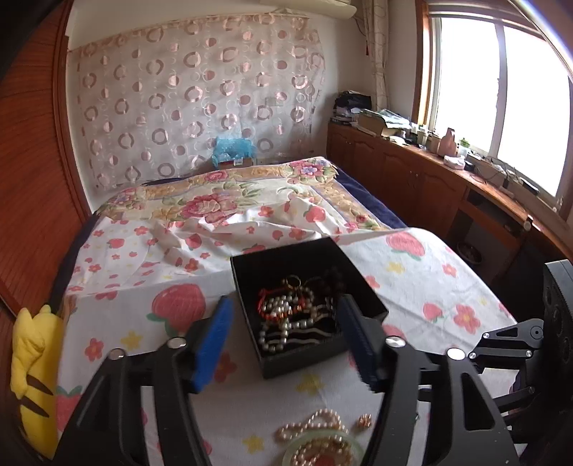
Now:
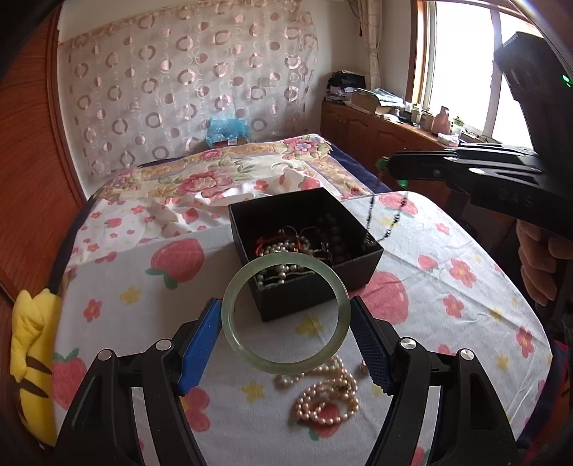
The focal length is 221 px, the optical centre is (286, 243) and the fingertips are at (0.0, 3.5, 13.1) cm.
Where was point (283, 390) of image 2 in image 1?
[282, 443]
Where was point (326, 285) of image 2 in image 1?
[328, 348]
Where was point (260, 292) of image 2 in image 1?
[262, 352]
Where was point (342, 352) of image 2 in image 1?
[340, 410]
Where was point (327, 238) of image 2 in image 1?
[331, 293]
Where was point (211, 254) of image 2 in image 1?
[213, 303]
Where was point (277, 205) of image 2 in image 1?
[280, 257]
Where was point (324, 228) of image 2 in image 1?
[330, 281]
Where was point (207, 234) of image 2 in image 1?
[208, 280]
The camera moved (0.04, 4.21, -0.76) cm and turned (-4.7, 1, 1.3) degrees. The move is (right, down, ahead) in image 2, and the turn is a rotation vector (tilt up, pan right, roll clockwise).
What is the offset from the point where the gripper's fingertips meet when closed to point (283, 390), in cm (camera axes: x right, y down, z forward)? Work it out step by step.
Same point in image 1: (282, 443)
Lens distortion: too large to triangulate
Depth ≈ 15.6 cm
Right of the camera ≈ -0.2 cm
Down from the camera ≈ 12.3 cm
Offset = (right, down, depth) - fingertips = (-0.2, 12.3, 15.6) - (0.0, 3.5, 13.1) = (-0.2, 8.8, 2.5) cm
Between the fingers? no
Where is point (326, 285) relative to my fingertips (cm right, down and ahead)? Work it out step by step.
Same point in image 1: (328, 348)
Lens distortion: too large to triangulate
Depth ≈ 19.8 cm
Right of the camera = (x - centre x) · depth / focal length = (326 - 286) · 19.8 / 221 = 3.6 cm
Down from the camera = (y - centre y) · depth / focal length = (285 - 243) · 19.8 / 221 = 3.8 cm
Offset = (right, down, depth) - fingertips = (3.6, 3.8, 19.8) - (0.0, 3.5, 13.1) = (3.6, 0.3, 6.7) cm
Between the fingers? no
